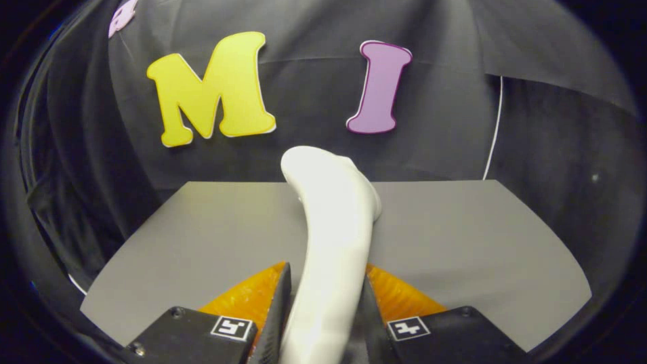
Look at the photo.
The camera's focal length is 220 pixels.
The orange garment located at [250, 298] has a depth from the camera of 9.7 cm.
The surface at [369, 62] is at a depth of 46.5 cm.
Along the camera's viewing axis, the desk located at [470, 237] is 16.4 cm out.
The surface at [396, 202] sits 23.6 cm from the camera.
